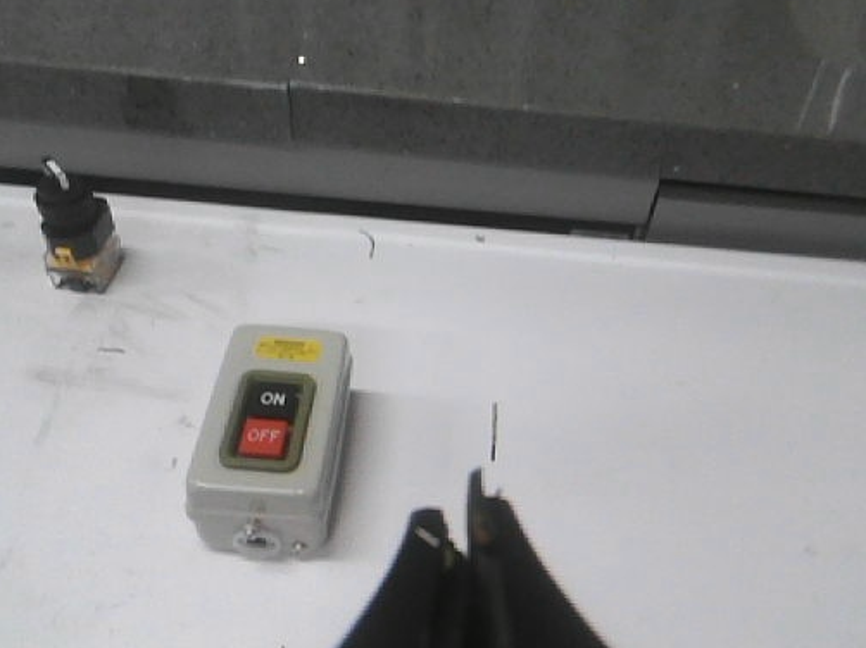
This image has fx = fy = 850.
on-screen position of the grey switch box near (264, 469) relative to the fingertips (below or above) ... above
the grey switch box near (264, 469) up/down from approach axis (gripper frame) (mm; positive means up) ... -101
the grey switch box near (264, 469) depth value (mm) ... 347
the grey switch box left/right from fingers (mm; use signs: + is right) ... -80
